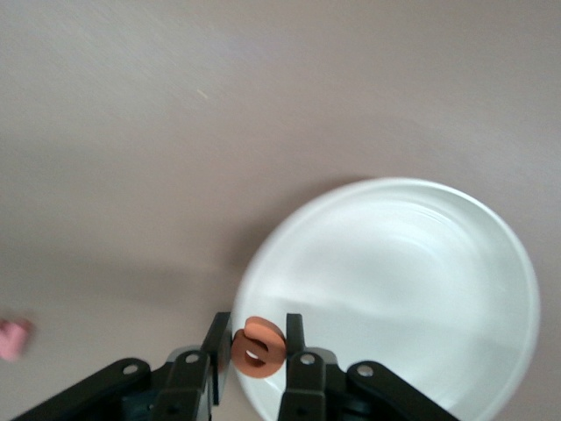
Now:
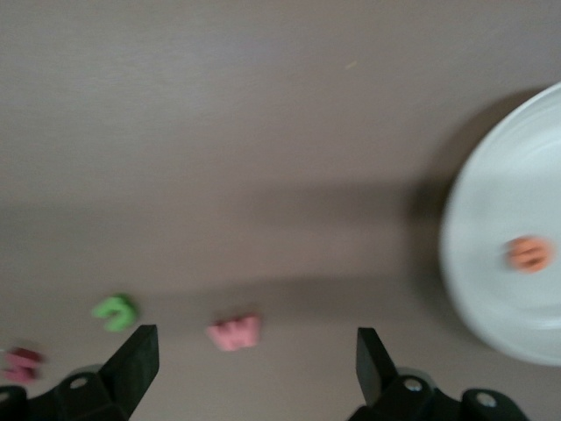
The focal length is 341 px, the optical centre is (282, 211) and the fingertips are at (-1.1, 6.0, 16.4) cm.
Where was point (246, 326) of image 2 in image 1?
[9, 336]
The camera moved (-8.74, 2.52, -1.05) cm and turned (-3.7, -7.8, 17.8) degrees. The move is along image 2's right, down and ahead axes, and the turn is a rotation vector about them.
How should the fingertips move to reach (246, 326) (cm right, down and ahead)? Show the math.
In image 1: (9, 336)
Lens distortion: small
Corrected for the turn = (9, 336) rotated by (3.7, 7.8, -17.8) degrees = (124, 365)
Shift in x = 124 - 246 = -122 px
Pixels from centre = 124 - 282 = -158 px
Depth = (focal length * move right - pixels from centre * move ahead) / shift = (341 * (-8.74) - (-158) * (-1.05)) / (-122) = (-2980.34 - 165.9) / (-122) = -3146.24 / (-122) = 25.8 cm
Right of the camera = (x - centre x) * depth / focal length = (246 - 282) * 25.8 / 341 = -2.7 cm
Down from the camera = (y - centre y) * depth / focal length = (326 - 211) * 25.8 / 341 = 8.7 cm
Offset = (right, down, depth) - fingertips = (-2.7, 8.7, 25.8) - (-1.1, 6.0, 16.4) = (-1.6, 2.7, 9.4) cm
Would closing now pinch that exact spot? no
